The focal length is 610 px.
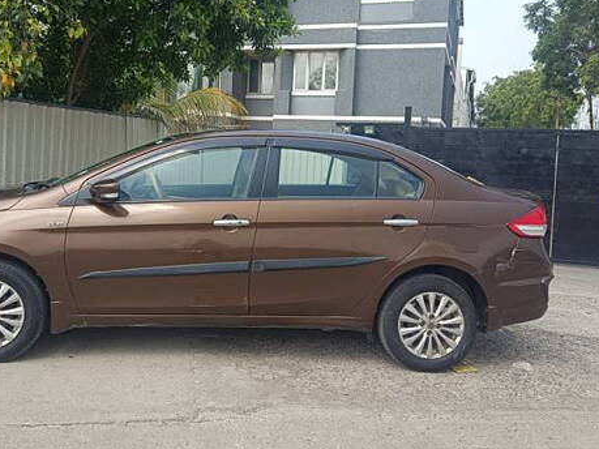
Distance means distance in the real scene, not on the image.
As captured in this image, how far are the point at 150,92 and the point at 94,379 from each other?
30.7ft

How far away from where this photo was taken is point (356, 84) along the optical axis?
21.6 meters

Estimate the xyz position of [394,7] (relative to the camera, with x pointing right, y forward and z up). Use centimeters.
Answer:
(331, 2119, 756)

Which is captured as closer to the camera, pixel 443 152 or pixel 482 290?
pixel 482 290

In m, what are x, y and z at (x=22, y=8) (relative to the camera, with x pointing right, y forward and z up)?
(-3.30, 6.98, 2.58)

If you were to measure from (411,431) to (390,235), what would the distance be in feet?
4.37

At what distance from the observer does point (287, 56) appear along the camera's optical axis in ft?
72.0

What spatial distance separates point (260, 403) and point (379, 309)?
3.79 ft

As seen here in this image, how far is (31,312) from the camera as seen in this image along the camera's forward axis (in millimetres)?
4154

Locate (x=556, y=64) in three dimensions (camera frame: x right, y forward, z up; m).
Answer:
(7.38, 17.95, 4.61)

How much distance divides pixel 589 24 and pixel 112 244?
1079 centimetres

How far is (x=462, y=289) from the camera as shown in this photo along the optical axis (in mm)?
4486

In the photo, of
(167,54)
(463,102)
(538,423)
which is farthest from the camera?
(463,102)

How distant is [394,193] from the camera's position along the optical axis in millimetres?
4483

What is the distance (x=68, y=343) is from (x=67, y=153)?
6229 millimetres

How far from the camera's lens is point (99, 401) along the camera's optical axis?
3757 millimetres

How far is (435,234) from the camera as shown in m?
4.39

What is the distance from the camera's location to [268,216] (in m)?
4.29

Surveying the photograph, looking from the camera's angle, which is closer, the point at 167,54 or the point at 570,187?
the point at 570,187

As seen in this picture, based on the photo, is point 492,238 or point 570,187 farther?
point 570,187

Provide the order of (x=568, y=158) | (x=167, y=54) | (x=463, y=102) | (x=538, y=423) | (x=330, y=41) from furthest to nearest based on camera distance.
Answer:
(x=463, y=102) > (x=330, y=41) > (x=167, y=54) > (x=568, y=158) > (x=538, y=423)

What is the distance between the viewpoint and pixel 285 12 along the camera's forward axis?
10674 millimetres

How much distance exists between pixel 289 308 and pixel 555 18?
12.9m
